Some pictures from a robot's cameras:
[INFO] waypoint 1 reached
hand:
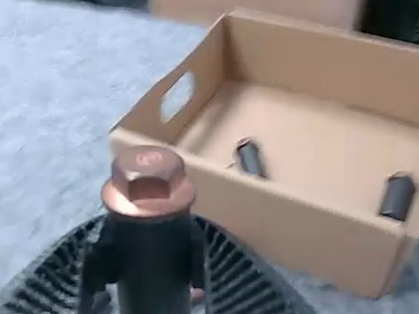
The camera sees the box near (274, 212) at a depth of 0.28m.
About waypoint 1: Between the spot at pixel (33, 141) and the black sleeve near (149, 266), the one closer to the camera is the black sleeve near (149, 266).
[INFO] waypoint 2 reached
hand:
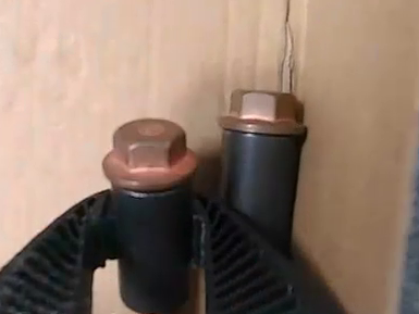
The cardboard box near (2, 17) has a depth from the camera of 0.13m.
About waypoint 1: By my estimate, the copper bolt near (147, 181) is 0.12m from the camera.
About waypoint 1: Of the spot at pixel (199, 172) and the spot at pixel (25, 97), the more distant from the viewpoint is the spot at pixel (25, 97).
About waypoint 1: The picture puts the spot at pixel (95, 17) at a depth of 0.55m.
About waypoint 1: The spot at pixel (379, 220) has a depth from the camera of 0.25m.
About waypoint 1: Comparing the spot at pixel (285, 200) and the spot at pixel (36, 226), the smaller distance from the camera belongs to the spot at pixel (285, 200).
